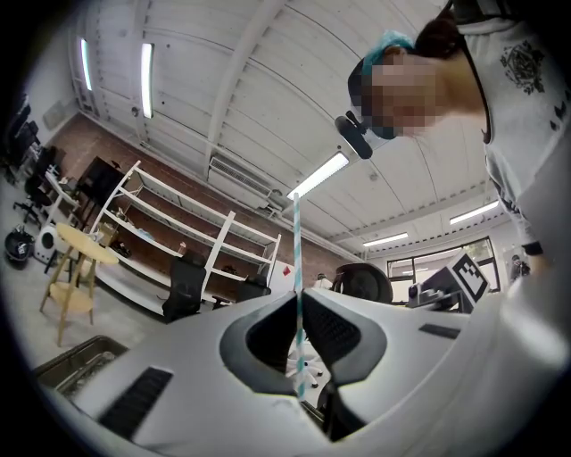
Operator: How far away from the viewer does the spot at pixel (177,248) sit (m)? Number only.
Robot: 1.813
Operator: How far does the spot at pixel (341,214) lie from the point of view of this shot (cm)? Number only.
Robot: 287.3
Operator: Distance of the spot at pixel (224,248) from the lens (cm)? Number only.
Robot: 200.3
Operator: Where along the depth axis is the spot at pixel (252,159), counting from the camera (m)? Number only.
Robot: 2.037
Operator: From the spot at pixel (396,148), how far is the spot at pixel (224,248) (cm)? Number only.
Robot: 287.4
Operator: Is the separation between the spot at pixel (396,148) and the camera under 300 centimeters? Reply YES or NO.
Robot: YES
